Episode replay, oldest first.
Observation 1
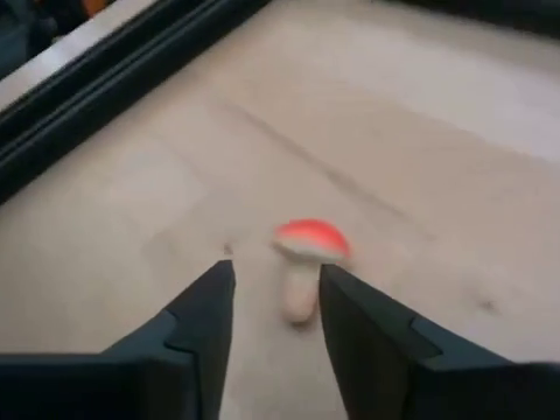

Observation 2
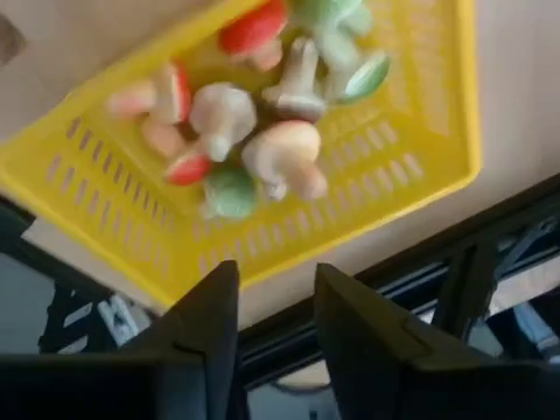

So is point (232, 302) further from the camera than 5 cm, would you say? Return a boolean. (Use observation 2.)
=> True
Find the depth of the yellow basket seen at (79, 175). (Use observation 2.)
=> 14.4 cm
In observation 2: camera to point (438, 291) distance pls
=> 29.3 cm
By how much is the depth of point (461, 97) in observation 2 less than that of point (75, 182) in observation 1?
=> 8.8 cm
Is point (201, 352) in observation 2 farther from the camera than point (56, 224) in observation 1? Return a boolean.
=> False
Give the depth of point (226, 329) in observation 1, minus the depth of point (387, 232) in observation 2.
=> -19.1 cm
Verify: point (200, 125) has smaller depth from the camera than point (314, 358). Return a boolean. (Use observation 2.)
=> True
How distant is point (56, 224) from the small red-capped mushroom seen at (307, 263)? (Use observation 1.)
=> 15.5 cm
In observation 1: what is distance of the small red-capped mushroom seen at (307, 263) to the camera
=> 14.6 cm
